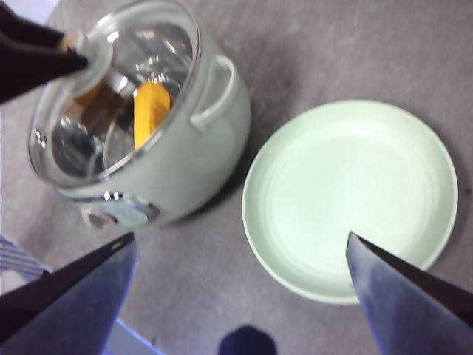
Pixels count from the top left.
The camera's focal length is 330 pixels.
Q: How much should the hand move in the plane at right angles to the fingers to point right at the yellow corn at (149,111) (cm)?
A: 11.1 cm left / 0.1 cm up
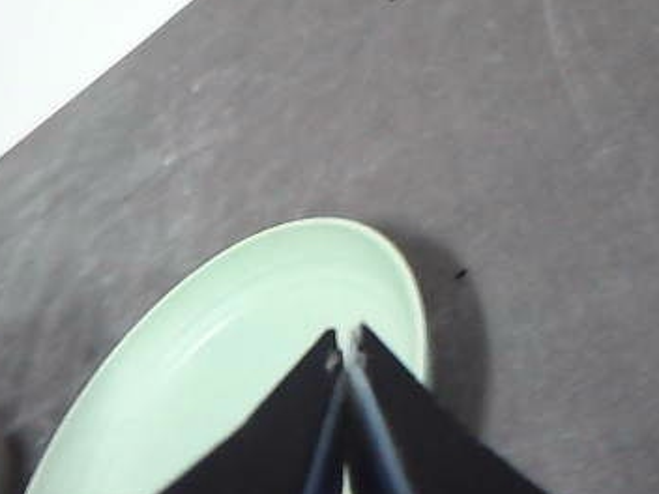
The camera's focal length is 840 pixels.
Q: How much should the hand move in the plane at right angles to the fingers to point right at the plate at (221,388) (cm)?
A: 5.2 cm left / 13.3 cm down
